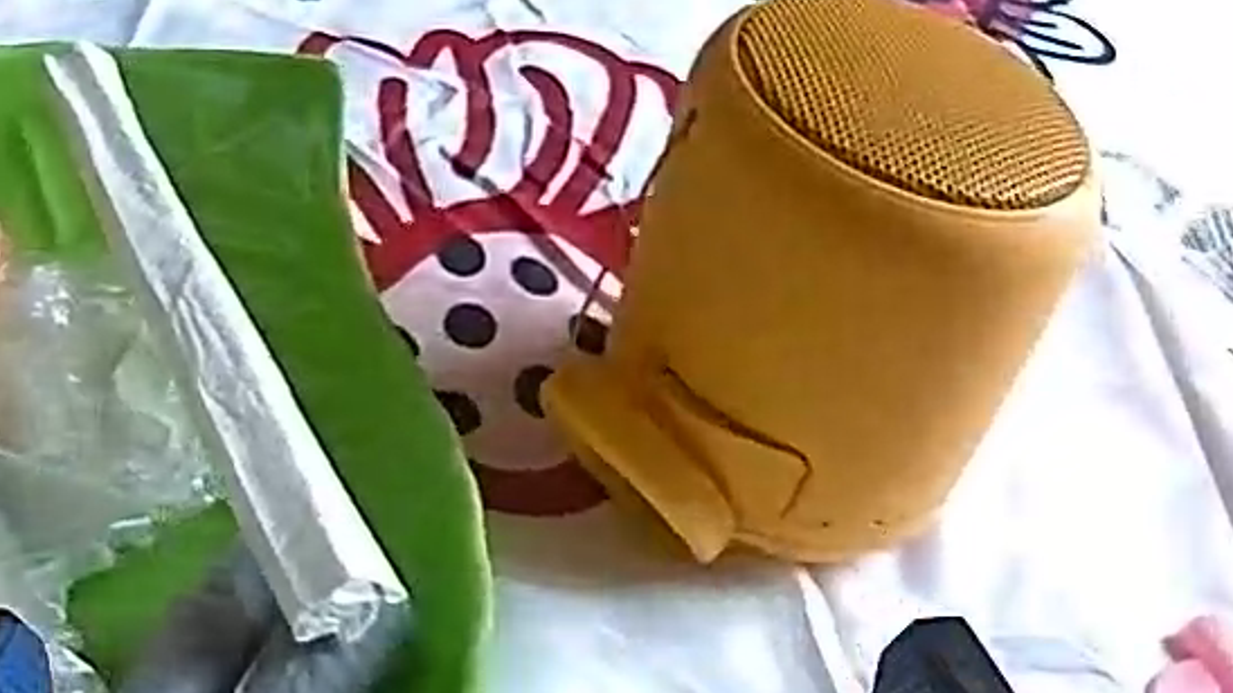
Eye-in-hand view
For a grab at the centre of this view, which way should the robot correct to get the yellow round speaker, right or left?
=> right
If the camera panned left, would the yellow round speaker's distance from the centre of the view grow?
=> yes
